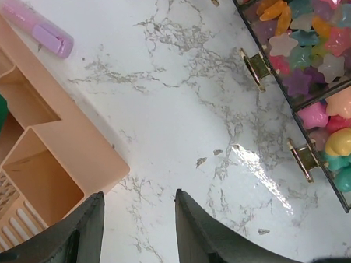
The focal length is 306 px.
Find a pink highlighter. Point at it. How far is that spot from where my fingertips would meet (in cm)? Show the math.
Where the fingertips would meet: pixel (138, 197), depth: about 14.9 cm
Pink highlighter: pixel (37, 29), depth: about 33.3 cm
Ahead = object depth - fingertip depth = 33.3 - 14.9 = 18.4 cm
Right of the fingertips: about -11.4 cm
Down from the fingertips: about -16.1 cm
Total distance = sqrt(ahead^2 + right^2 + down^2) = sqrt(18.4^2 + (-11.4)^2 + (-16.1)^2) = 27.0 cm
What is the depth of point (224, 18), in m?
0.271
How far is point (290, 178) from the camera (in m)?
0.279
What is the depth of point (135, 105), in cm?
32.5
